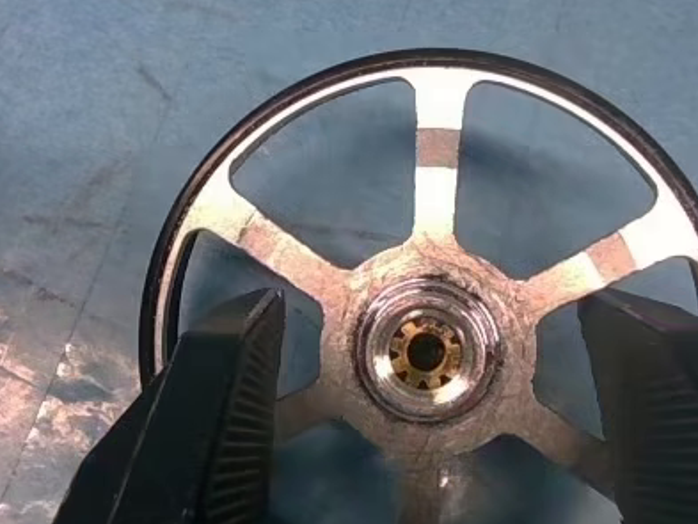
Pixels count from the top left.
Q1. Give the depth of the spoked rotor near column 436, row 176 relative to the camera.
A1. The spoked rotor near column 436, row 176 has a depth from the camera of 0.102 m.

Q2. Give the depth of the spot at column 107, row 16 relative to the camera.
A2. The spot at column 107, row 16 has a depth from the camera of 0.143 m.

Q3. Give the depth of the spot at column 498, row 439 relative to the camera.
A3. The spot at column 498, row 439 has a depth from the camera of 0.110 m.

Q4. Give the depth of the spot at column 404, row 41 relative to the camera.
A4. The spot at column 404, row 41 has a depth from the camera of 0.145 m.

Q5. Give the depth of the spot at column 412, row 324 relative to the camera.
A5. The spot at column 412, row 324 has a depth from the camera of 0.098 m.

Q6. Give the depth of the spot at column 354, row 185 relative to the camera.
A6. The spot at column 354, row 185 has a depth from the camera of 0.131 m.

